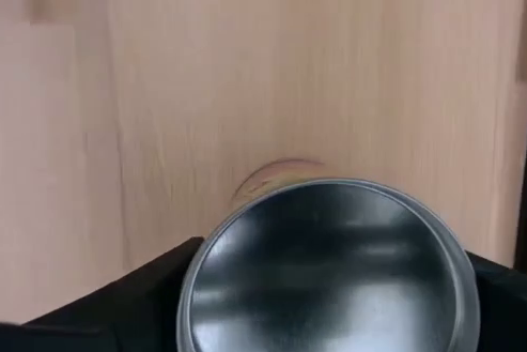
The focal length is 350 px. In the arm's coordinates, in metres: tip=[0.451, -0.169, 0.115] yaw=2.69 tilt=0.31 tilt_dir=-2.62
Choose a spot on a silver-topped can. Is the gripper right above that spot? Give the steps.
Silver-topped can: pixel (328, 276)
Spot straight below the gripper: (317, 250)
Gap right in the image ≈ -0.004 m
Gap up in the image ≈ 0.000 m
Image right, in the arm's axes = (cos(yaw), sin(yaw)) = (cos(2.69), sin(2.69)) = (-0.900, 0.436)
Image up, in the arm's axes = (-sin(yaw), cos(yaw)) = (-0.436, -0.900)
Move = gap right · image right + gap up · image up = -0.004 · (-0.900, 0.436) + 0.000 · (-0.436, -0.900) = (0.004, -0.002) m
Target = tip + move = (0.451, -0.169) + (0.004, -0.002) = (0.455, -0.171) m
Distance to move = √(0.004² + (-0.002)²) = 0.004 m
Lined up (within 0.02 m)? 0.004 < 0.02, so yes
